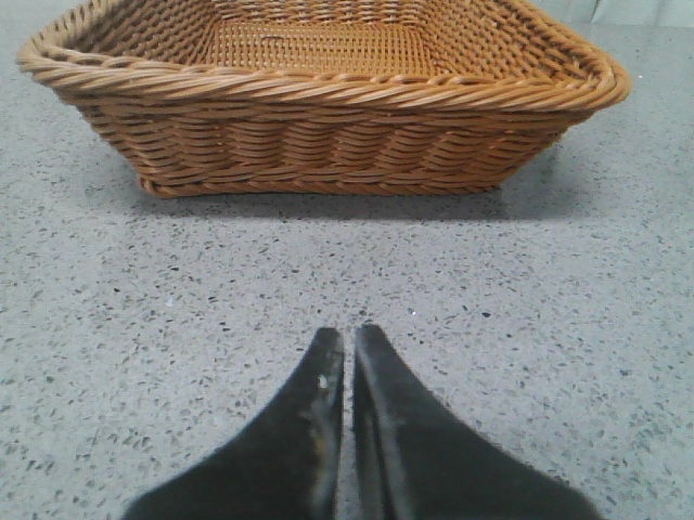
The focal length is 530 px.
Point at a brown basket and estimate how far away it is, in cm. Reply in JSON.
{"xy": [326, 120], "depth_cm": 20.2}
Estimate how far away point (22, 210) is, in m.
0.228
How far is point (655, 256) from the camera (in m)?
0.229
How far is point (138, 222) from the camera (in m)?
0.225
